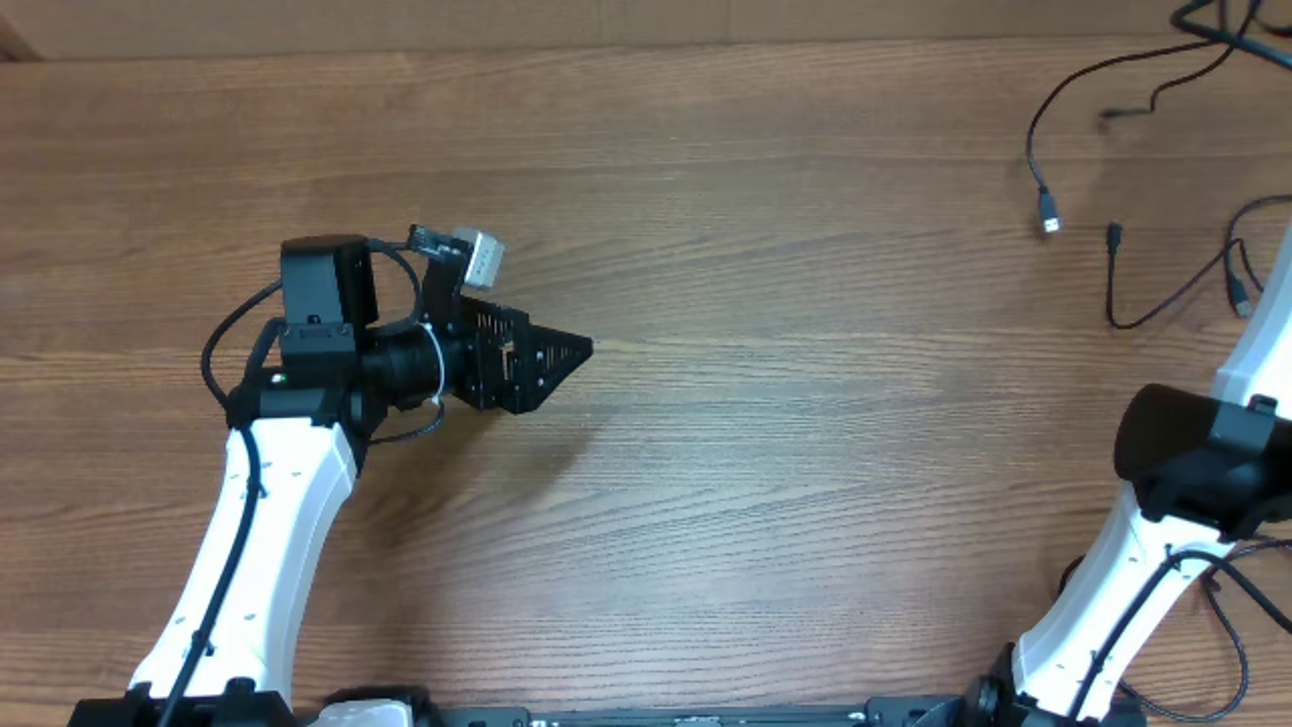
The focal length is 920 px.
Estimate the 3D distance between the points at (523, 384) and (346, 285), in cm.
14.1
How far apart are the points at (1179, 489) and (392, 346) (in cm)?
51.9
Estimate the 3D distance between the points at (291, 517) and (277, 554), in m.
0.02
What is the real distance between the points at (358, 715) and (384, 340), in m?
0.26
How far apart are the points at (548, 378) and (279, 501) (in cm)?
24.4
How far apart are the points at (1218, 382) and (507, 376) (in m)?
0.45
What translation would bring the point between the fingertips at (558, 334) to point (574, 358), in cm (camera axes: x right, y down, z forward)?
1.7, 2.0, -5.1
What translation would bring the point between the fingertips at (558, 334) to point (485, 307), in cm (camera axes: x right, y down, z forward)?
-6.2, -2.2, 0.9
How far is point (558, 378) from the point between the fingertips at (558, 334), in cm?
7.2
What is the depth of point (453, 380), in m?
0.69
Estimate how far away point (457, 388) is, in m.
0.69
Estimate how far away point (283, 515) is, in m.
0.49
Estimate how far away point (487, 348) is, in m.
0.67
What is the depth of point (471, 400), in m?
0.69
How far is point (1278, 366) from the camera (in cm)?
47.5
